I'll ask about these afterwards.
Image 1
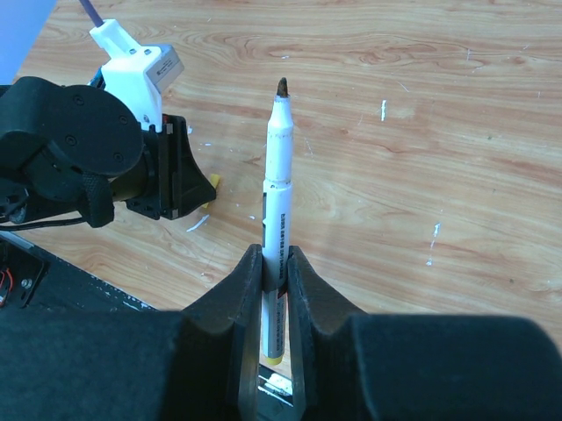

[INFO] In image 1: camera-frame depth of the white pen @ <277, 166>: 10.9 cm
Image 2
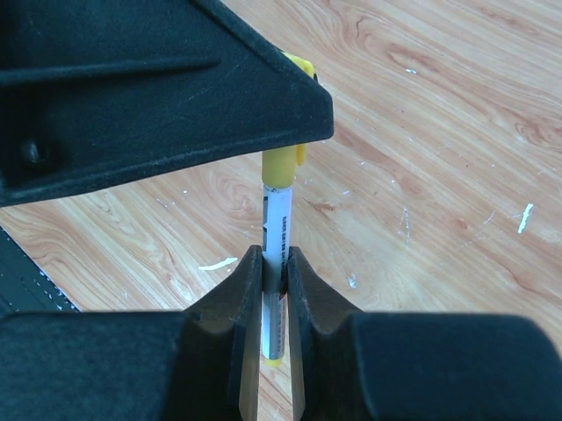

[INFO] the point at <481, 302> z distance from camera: 25.6 cm
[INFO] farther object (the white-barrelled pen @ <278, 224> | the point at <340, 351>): the white-barrelled pen @ <278, 224>
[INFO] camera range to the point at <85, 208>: 31.8 cm
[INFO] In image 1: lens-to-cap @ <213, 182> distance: 42.0 cm
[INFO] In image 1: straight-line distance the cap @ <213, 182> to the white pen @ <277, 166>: 32.2 cm
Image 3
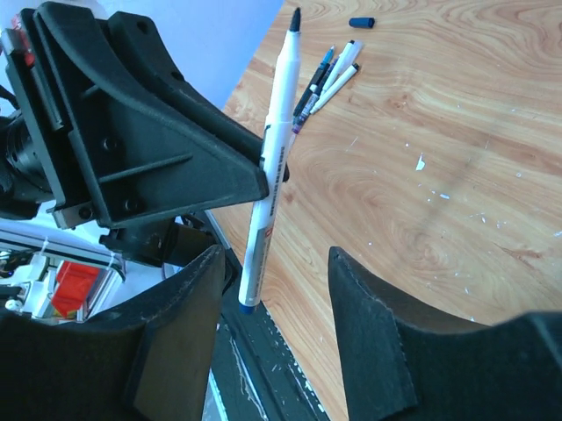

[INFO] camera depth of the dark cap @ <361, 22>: 43.4 cm
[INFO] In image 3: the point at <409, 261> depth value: 28.8 cm
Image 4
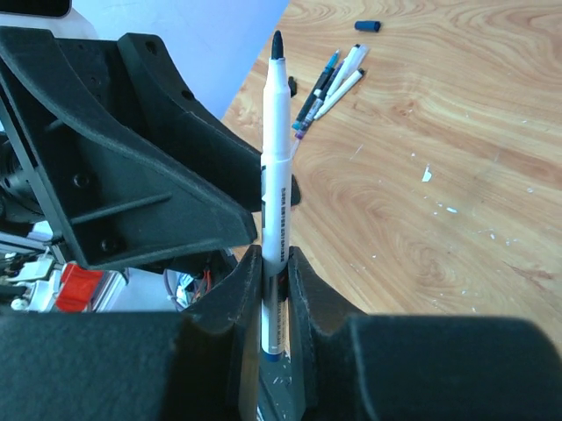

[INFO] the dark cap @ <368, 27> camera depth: 42.1 cm
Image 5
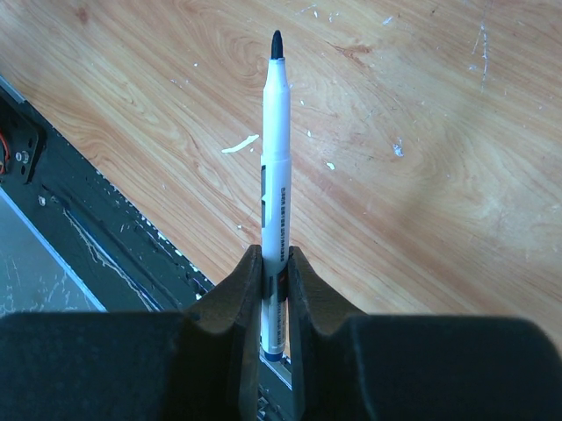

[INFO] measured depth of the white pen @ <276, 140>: 10.5 cm
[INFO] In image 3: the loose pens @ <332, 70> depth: 45.1 cm
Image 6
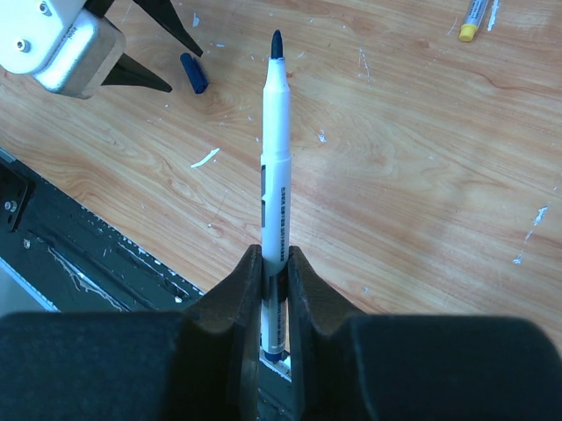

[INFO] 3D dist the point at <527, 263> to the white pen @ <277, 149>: 20.6 cm
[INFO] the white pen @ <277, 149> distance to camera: 10.6 cm
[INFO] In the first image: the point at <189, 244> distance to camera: 40.7 cm
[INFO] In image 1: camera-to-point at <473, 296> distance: 29.0 cm
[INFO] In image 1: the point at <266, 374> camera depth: 33.1 cm
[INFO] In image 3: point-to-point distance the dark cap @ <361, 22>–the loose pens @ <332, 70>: 6.8 cm
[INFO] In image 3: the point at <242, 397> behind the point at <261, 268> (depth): 21.9 cm
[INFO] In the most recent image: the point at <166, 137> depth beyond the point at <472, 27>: 10.7 cm
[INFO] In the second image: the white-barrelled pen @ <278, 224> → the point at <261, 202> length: 17.5 cm
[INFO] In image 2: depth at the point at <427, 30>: 31.2 cm
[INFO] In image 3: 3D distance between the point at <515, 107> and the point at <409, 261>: 14.7 cm
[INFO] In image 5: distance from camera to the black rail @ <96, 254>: 34.1 cm
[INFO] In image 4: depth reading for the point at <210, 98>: 71.3 cm
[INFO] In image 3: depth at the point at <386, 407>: 7.4 cm
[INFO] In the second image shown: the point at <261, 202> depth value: 29.6 cm
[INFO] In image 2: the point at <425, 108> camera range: 29.6 cm
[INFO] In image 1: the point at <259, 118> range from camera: 42.8 cm
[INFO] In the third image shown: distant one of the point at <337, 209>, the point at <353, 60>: the point at <353, 60>
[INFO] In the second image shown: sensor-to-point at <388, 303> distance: 26.5 cm
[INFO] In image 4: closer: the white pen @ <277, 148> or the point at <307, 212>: the white pen @ <277, 148>
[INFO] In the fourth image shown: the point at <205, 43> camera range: 66.3 cm
